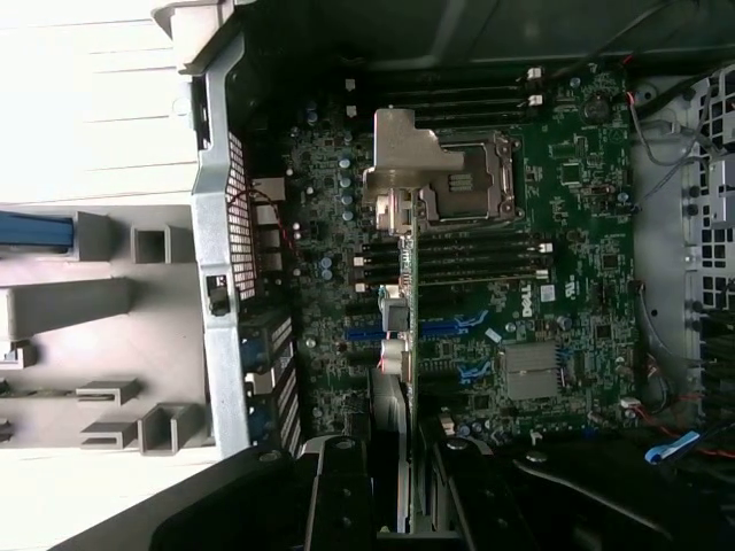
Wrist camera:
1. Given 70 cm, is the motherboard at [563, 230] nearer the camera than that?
yes
